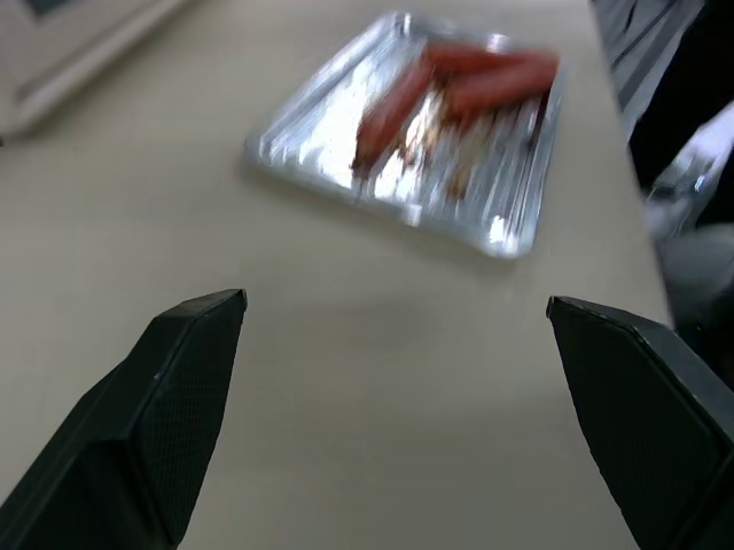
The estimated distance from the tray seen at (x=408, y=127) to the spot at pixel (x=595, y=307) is 186 millimetres.
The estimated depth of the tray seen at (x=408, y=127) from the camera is 252 millimetres.
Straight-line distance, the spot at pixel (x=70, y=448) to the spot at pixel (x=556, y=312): 90 millimetres.
